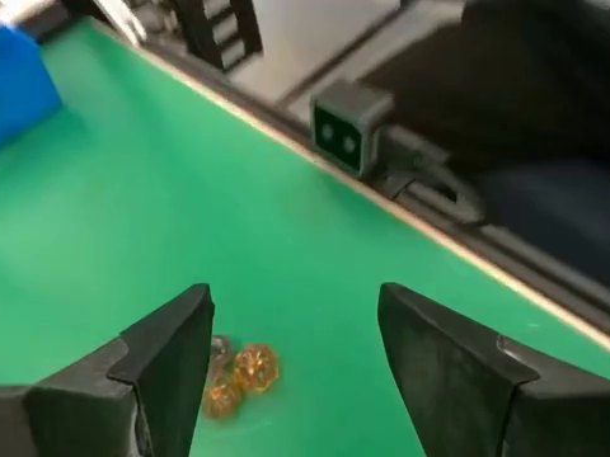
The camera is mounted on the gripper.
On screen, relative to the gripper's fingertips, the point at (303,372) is lower.
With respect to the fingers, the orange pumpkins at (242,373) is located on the left.
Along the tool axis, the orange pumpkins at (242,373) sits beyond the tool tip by 73 mm.
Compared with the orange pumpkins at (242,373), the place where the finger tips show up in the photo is higher.
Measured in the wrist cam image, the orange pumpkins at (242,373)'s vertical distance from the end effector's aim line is 82 mm down.
